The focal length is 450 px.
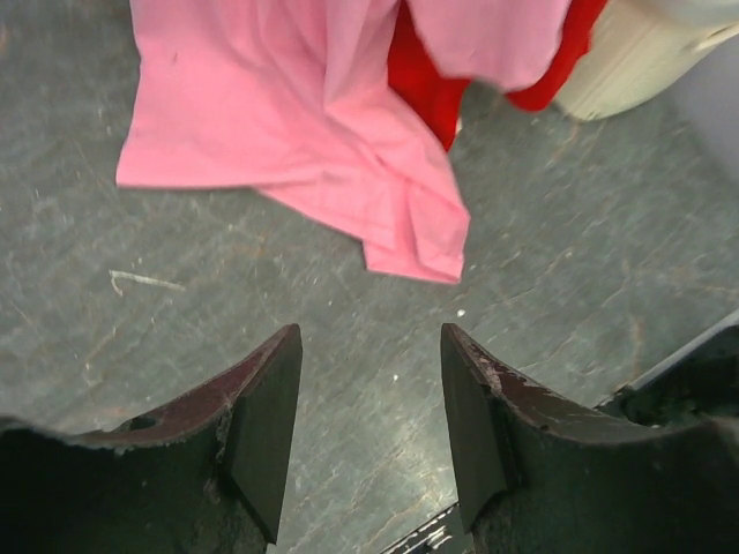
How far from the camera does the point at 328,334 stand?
1.433 feet

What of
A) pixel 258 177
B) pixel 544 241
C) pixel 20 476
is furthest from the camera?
pixel 544 241

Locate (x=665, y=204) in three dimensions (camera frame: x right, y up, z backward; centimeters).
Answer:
(37.5, 9.3, -57.9)

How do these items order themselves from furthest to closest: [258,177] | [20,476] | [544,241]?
[544,241] → [258,177] → [20,476]

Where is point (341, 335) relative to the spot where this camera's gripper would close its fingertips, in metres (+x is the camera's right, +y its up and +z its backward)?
(-0.032, -0.038, -0.290)

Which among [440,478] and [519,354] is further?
[519,354]

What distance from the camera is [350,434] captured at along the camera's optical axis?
410 millimetres

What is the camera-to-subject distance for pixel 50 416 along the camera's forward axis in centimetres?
36.9

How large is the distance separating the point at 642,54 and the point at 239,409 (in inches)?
22.44

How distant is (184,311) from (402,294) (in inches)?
8.32

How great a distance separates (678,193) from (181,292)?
61.9 centimetres

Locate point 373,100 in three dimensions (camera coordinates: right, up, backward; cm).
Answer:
(-0.3, 18.2, -46.6)

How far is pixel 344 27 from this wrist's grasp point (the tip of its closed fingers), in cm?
30.7

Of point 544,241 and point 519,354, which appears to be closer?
point 519,354

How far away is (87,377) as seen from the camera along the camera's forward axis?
0.384 meters

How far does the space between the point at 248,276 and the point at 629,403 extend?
41.3 cm

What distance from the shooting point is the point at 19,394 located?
370 millimetres

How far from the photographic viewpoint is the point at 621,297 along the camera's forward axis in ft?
1.698

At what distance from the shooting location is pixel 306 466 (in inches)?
15.50

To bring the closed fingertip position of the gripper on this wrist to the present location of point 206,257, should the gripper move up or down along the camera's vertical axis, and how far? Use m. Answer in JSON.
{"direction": "up", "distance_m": 0.037}

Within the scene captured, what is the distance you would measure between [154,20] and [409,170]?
30.9cm

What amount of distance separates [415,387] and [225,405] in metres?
0.368

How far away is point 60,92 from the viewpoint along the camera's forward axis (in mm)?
466

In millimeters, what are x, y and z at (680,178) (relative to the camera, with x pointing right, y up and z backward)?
(409, 132, -600)

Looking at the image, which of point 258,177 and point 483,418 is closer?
point 483,418

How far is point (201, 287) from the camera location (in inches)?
16.85

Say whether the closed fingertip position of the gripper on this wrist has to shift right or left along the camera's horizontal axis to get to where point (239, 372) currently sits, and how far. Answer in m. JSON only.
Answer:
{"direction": "left", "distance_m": 0.029}
